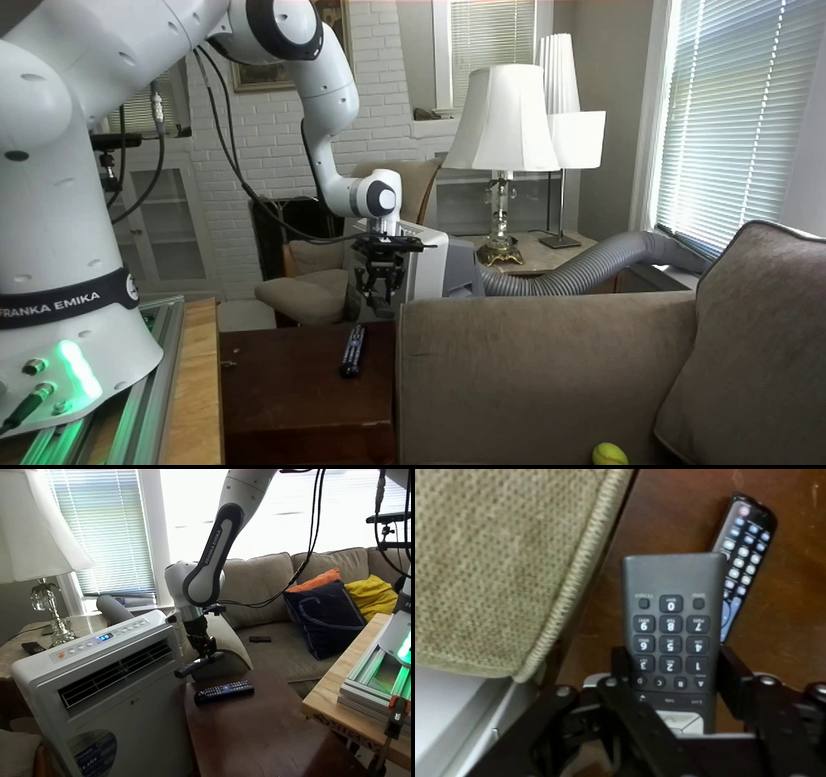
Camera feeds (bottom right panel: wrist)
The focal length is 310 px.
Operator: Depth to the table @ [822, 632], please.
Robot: approximately 0.332 m
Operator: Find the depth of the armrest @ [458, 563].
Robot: approximately 0.132 m
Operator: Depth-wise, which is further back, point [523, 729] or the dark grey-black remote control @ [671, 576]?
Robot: the dark grey-black remote control @ [671, 576]
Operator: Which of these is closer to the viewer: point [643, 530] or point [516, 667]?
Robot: point [516, 667]
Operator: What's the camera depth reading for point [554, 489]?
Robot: approximately 0.135 m
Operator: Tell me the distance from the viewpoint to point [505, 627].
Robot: approximately 0.150 m
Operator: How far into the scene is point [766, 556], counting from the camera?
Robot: approximately 0.300 m
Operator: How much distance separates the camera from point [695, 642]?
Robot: approximately 0.154 m
